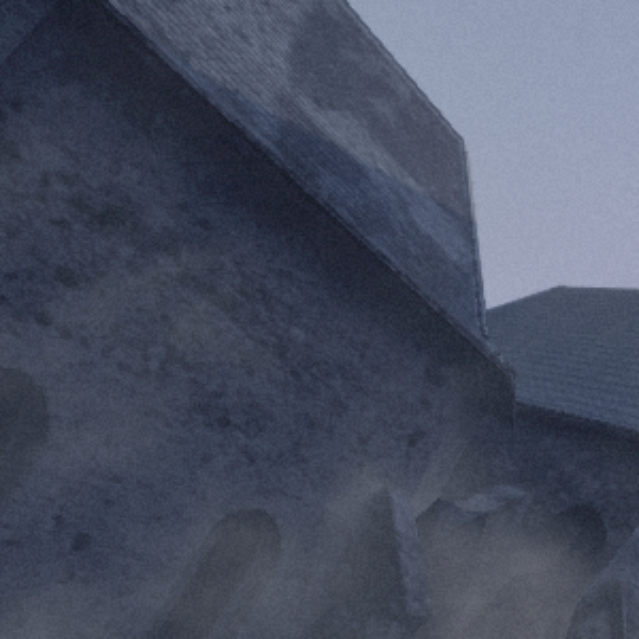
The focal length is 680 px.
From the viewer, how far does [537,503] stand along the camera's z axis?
385 inches

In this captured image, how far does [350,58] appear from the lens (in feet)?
36.1

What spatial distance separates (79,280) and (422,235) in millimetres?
4492

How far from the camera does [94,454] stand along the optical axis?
23.5 ft

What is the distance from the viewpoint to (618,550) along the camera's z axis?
25.2ft

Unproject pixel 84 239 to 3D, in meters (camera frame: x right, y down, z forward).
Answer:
(-2.11, -0.70, 7.06)

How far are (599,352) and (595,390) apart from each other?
1765 millimetres

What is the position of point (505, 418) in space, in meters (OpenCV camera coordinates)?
(3.11, 1.64, 10.81)

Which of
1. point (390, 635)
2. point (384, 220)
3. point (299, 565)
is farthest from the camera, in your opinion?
point (384, 220)

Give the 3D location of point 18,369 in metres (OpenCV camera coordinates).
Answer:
(-2.65, 0.50, 6.85)

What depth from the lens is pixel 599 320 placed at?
13.7m

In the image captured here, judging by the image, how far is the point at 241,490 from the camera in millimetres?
7841

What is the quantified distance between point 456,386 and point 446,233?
8.01 ft

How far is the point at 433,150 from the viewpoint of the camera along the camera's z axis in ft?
38.8

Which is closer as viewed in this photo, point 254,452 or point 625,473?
point 254,452

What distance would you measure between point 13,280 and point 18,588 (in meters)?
2.89

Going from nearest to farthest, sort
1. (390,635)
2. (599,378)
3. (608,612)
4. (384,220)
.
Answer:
(608,612), (390,635), (384,220), (599,378)

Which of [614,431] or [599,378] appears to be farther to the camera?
[599,378]

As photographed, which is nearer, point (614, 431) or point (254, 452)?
point (254, 452)

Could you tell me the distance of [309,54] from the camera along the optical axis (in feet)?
32.3

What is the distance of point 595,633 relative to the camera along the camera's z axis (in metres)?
6.63

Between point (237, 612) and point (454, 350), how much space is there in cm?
426

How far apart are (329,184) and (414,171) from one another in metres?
2.79
